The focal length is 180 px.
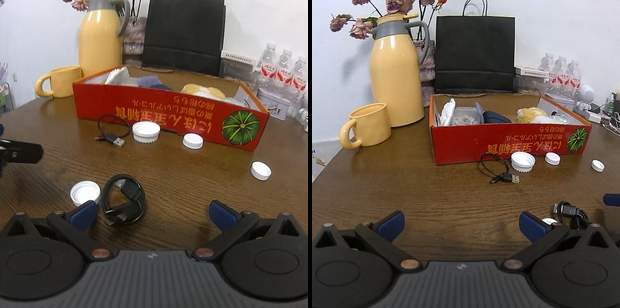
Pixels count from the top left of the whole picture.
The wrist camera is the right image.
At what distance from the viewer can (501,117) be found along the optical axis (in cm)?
37.0

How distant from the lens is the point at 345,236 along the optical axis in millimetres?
72

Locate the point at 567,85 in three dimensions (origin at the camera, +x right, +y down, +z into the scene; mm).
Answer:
(409, -287, 588)

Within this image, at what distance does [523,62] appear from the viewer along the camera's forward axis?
1.983ft

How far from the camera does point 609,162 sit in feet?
1.03

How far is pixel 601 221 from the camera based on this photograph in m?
0.18

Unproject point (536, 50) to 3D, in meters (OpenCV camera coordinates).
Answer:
(0.280, -0.417, 0.572)

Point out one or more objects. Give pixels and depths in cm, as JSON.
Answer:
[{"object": "black paper bag", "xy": [475, 54], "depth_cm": 50.4}, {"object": "yellow-and-white plush toy", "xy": [532, 115], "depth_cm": 34.6}, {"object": "tall yellow flask", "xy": [395, 71], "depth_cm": 37.7}, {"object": "yellow mug", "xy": [370, 129], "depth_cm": 34.4}]

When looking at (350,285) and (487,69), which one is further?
(487,69)

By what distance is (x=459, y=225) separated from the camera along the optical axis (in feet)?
0.63

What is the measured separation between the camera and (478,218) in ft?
0.66

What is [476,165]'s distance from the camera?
0.30 meters

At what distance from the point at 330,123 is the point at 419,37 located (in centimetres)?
65.4

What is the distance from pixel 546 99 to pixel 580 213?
14.79 inches

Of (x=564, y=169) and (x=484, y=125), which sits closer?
(x=484, y=125)

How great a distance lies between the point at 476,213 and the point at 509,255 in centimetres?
6.9

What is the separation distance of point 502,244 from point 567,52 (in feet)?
2.50

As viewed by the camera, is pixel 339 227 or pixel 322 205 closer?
pixel 339 227
